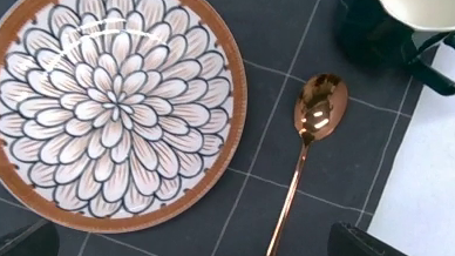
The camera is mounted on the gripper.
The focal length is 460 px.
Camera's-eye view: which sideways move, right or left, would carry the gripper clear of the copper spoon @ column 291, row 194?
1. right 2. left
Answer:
2
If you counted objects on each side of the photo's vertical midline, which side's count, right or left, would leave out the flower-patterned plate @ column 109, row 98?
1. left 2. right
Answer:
2
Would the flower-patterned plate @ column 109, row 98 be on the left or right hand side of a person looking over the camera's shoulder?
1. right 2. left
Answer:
2
